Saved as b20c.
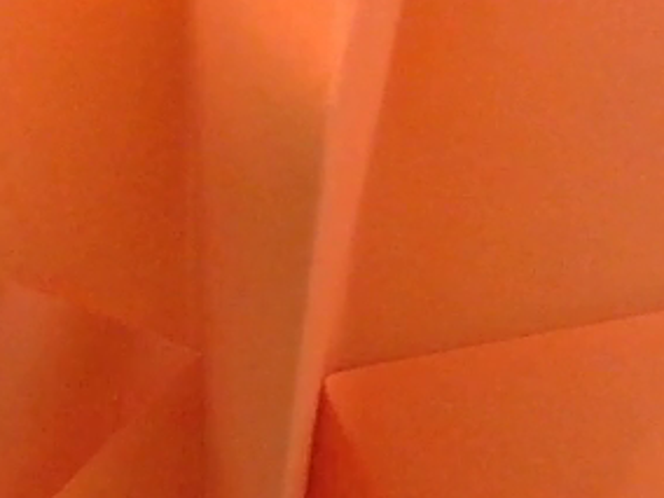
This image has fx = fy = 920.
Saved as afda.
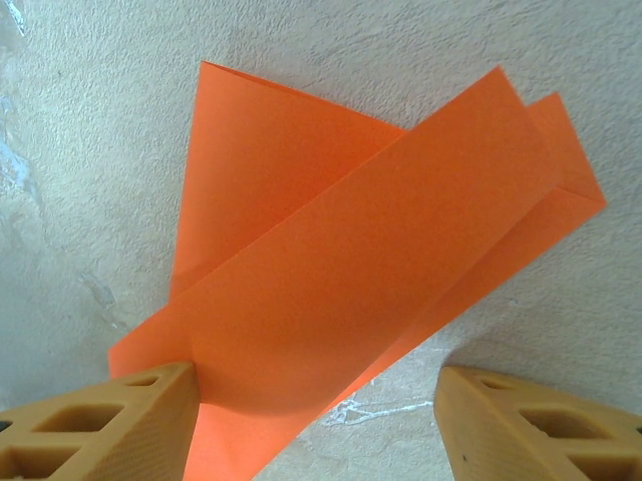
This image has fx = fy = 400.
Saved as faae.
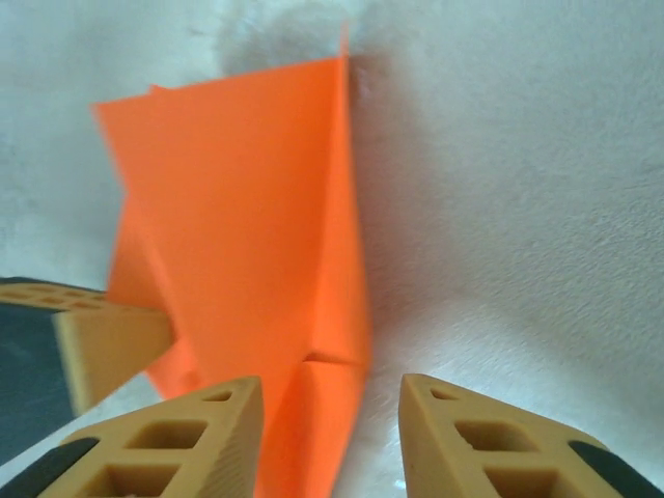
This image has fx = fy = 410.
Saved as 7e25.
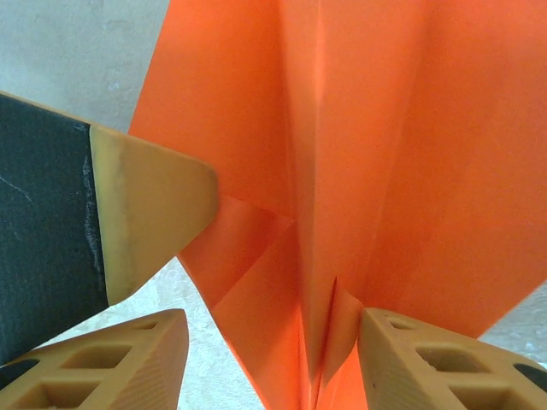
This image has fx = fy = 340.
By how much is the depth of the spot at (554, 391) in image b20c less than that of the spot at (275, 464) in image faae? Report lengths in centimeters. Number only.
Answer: 5.3
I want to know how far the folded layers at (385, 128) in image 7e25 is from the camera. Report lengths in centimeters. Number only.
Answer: 9.4
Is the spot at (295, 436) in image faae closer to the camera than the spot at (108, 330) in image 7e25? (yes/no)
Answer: no
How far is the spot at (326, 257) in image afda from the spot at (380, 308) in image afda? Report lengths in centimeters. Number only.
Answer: 1.4
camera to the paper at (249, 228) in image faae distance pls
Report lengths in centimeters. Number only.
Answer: 13.2
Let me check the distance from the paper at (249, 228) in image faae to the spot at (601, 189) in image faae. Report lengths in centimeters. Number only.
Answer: 9.7
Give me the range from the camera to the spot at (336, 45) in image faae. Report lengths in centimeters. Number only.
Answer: 13.4
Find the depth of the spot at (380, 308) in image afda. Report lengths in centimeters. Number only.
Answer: 7.4
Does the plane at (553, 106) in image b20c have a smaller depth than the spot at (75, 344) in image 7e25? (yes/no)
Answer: no
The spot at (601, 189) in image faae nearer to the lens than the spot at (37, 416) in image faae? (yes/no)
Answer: yes
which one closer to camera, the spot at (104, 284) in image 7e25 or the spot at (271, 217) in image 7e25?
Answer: spot at (104, 284) in image 7e25
